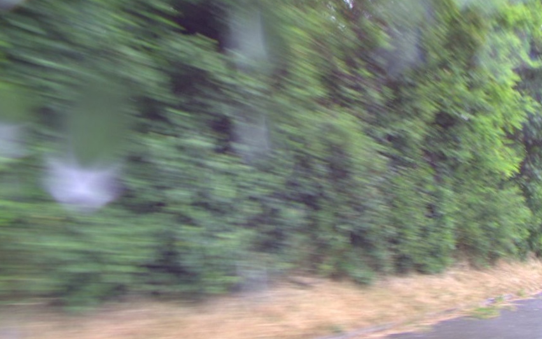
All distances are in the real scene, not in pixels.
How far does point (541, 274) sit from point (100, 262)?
40.4 ft

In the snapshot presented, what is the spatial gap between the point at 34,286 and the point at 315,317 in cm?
357

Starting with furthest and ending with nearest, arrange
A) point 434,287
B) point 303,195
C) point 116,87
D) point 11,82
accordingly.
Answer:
point 434,287, point 303,195, point 116,87, point 11,82

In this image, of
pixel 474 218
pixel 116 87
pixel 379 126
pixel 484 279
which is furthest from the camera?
pixel 474 218

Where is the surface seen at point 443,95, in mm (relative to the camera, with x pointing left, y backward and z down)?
(-2748, -11188, -1135)

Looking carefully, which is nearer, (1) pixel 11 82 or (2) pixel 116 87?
(1) pixel 11 82

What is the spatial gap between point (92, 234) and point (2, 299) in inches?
37.0

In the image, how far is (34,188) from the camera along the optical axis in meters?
5.08

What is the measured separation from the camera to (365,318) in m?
8.22

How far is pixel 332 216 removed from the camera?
8.81m

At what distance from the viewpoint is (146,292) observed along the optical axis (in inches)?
246

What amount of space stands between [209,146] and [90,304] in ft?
8.63

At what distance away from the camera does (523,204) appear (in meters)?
16.3

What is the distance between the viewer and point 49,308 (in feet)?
17.3

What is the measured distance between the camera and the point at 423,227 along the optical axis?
1146 centimetres

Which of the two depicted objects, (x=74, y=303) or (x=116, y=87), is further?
(x=116, y=87)

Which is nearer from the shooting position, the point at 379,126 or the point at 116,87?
the point at 116,87

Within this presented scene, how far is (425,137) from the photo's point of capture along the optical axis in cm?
1131

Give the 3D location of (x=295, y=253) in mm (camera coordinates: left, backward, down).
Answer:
(-296, -8189, 1039)

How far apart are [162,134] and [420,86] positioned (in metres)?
5.22

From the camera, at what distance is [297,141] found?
7867mm

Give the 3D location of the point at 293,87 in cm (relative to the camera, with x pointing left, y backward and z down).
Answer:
(-27, -896, -107)

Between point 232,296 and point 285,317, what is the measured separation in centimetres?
64
